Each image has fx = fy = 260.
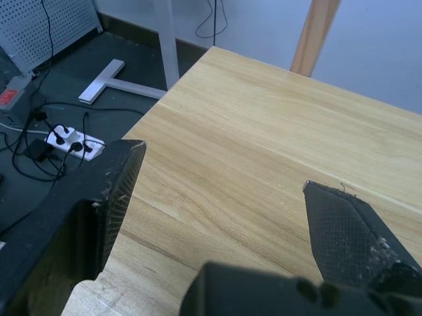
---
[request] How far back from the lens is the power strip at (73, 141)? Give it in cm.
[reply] 125.7 centimeters
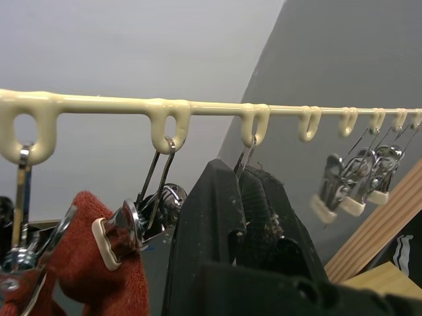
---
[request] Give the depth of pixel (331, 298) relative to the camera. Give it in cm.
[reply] 4.8 centimeters
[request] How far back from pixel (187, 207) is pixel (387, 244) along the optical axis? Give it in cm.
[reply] 39.0 centimeters
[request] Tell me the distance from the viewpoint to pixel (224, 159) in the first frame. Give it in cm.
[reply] 21.5 centimeters
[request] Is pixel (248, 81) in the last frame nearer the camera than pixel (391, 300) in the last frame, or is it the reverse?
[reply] Pixel (391, 300) in the last frame
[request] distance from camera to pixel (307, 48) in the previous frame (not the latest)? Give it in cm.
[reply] 25.8 centimeters
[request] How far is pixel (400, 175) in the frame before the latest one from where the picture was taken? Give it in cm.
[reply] 17.9 centimeters
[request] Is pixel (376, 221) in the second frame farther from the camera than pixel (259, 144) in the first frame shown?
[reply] Yes
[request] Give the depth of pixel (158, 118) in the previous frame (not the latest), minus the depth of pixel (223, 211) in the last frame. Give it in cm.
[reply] 19.5 centimeters
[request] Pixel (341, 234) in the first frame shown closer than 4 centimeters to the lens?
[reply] No
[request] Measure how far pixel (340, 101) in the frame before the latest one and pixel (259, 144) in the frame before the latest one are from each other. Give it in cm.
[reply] 8.4 centimeters
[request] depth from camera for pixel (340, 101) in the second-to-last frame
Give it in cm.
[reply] 22.6 centimeters
